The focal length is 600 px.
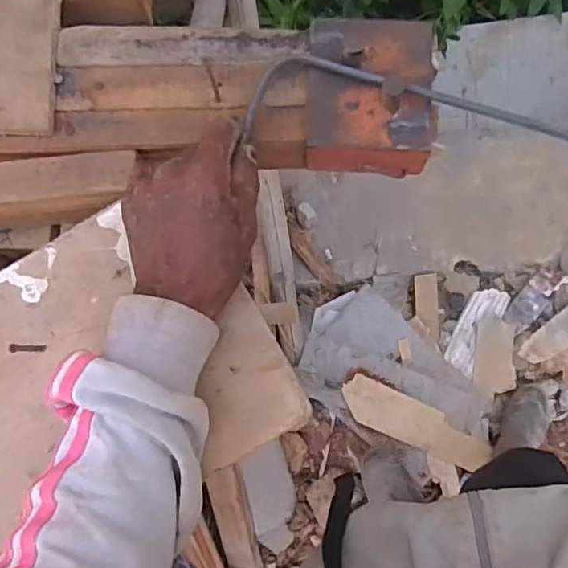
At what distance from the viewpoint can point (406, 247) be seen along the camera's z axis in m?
1.408

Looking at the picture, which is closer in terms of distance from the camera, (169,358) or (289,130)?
(169,358)

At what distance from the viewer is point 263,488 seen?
4.364ft

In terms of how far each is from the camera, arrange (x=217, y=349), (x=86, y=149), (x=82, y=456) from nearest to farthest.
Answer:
(x=82, y=456) → (x=217, y=349) → (x=86, y=149)

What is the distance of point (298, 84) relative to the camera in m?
0.444

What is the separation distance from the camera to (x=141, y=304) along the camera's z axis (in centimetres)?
37.1

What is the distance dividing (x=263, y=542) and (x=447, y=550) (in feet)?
3.182

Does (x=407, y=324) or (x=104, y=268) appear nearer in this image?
(x=104, y=268)

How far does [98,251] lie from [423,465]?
1.127 m

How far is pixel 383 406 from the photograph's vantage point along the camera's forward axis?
136.1 centimetres

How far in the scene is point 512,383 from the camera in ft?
4.490

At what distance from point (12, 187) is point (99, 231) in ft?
0.229

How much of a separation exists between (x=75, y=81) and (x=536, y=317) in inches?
47.79

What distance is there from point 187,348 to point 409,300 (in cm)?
112.0

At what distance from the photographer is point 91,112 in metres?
0.460

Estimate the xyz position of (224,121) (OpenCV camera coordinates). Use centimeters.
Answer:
(-3.8, -10.5, 39.5)

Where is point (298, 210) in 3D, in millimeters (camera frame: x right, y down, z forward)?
(38, -173, 1443)

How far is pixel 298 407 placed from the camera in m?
0.401

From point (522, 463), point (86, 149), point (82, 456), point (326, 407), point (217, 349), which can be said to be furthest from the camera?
point (326, 407)

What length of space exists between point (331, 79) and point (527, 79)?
153.4cm

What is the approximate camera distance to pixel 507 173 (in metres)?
1.441

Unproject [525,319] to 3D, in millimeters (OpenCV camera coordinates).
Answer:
(572, 86, 1384)

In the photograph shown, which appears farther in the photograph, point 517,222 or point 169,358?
point 517,222
